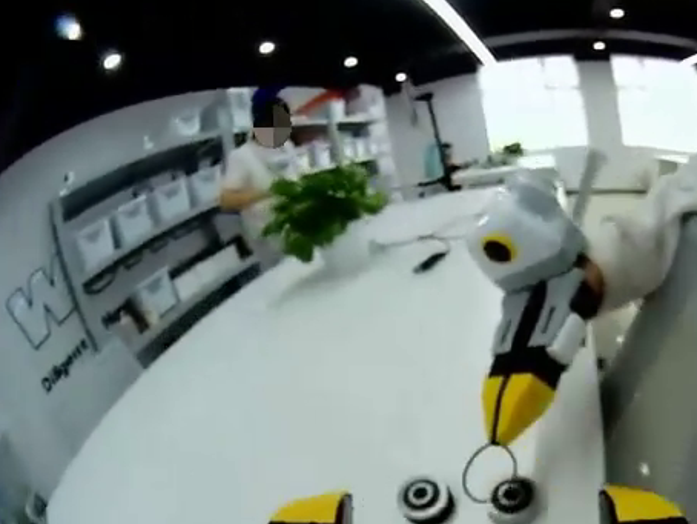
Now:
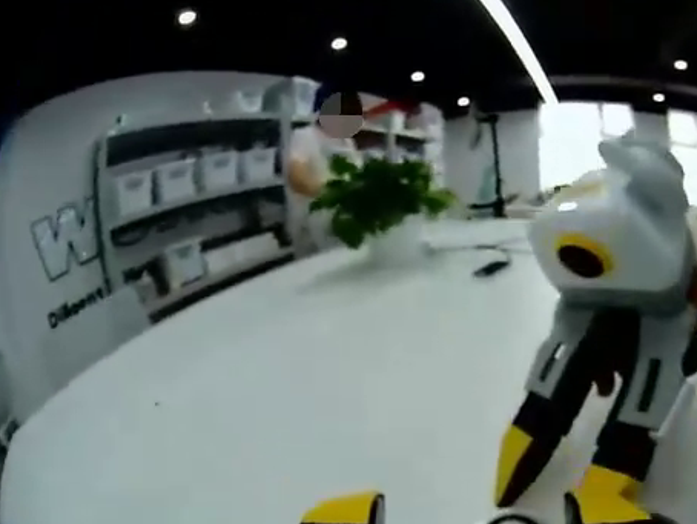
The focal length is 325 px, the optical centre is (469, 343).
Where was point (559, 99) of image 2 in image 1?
[498, 59]
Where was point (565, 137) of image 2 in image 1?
[509, 95]
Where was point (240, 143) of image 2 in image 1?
[186, 166]
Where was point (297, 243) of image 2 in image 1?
[258, 251]
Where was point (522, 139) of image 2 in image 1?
[465, 104]
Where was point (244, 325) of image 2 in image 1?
[228, 355]
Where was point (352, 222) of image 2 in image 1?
[301, 239]
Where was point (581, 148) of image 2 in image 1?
[526, 104]
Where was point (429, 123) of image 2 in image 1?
[369, 105]
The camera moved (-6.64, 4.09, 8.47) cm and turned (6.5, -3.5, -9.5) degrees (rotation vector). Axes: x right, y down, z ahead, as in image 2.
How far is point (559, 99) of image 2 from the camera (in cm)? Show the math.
In image 1: (498, 59)
Lens distortion: too large to triangulate
Estimated depth ≈ 395.6 cm
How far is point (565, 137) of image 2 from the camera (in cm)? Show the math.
In image 1: (509, 95)
Lens distortion: too large to triangulate
Estimated depth ≈ 418.0 cm
